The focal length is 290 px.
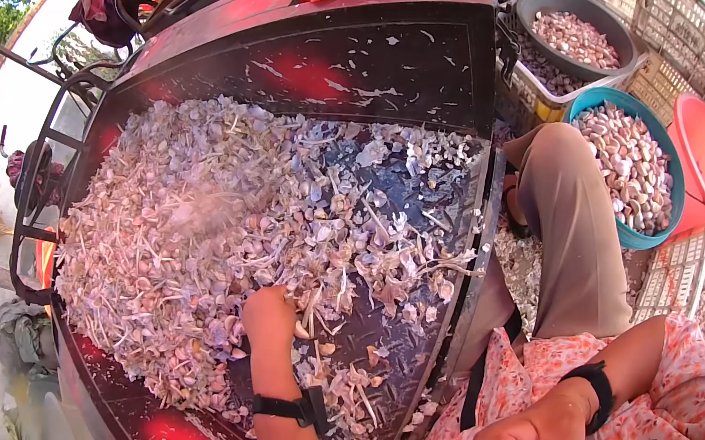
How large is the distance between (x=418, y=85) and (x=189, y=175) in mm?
403

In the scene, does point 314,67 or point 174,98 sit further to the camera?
point 174,98

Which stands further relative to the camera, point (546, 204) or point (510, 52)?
point (546, 204)

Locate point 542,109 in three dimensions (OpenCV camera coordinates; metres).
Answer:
(0.461, -0.265, 0.557)

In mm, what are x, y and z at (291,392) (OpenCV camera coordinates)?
(-69, 202, 294)

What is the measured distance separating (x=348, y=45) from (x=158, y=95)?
0.516m

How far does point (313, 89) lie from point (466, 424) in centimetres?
51.1

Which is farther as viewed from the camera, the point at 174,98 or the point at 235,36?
the point at 174,98

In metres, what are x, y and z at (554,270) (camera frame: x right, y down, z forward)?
(0.289, 0.070, 0.339)

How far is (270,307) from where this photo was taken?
1.134 ft

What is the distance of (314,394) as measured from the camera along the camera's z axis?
0.336 meters

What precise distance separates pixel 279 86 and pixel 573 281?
1.677ft

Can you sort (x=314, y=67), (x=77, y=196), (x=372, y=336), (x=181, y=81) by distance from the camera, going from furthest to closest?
(x=77, y=196) > (x=181, y=81) > (x=372, y=336) > (x=314, y=67)

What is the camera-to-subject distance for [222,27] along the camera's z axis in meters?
0.307

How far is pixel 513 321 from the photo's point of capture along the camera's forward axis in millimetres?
426

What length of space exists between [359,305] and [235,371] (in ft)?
0.915

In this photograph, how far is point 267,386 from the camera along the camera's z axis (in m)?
0.286

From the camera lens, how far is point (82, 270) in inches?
17.19

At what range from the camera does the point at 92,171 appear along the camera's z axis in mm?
558

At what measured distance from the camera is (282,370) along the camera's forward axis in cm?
30.0

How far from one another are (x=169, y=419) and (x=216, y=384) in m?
0.125

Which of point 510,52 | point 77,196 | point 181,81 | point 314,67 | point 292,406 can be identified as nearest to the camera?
point 510,52

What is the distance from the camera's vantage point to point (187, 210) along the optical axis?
0.434m
